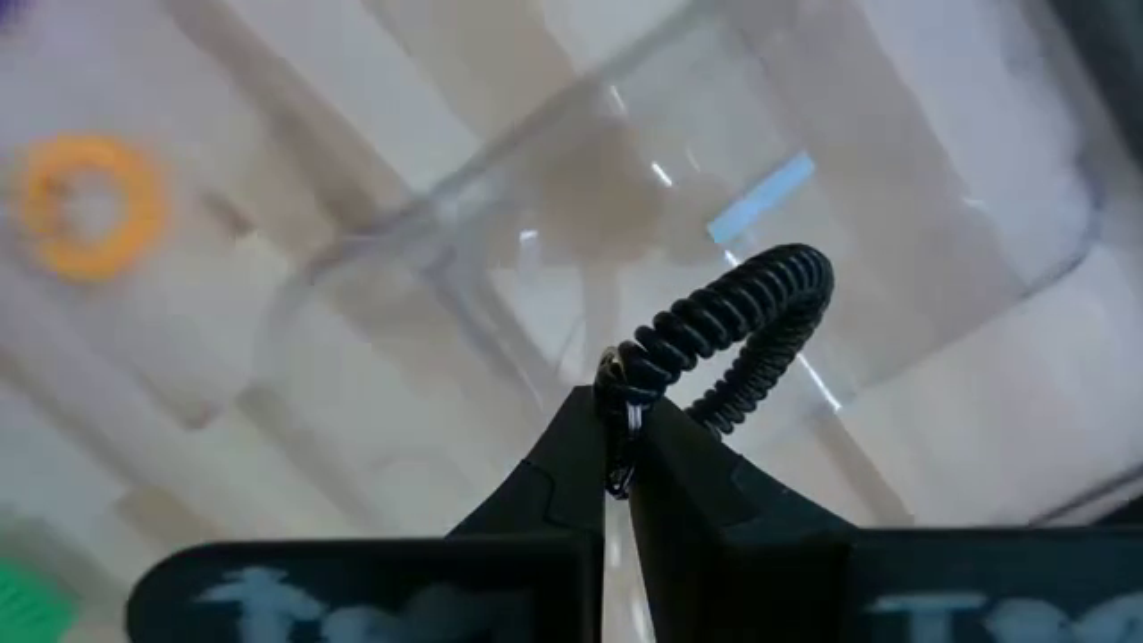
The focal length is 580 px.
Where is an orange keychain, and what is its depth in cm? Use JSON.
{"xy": [84, 259], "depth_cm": 22.8}
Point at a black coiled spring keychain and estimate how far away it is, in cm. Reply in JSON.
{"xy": [763, 302], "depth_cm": 11.0}
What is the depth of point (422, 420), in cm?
24.6
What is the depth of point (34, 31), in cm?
20.6
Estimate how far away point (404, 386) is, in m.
0.24
